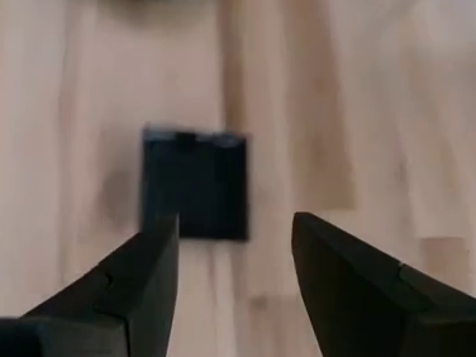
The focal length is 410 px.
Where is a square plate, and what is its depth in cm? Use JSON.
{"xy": [195, 182], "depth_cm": 23.4}
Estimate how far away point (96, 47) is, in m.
0.254
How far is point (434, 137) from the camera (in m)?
0.296
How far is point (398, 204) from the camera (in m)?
0.274
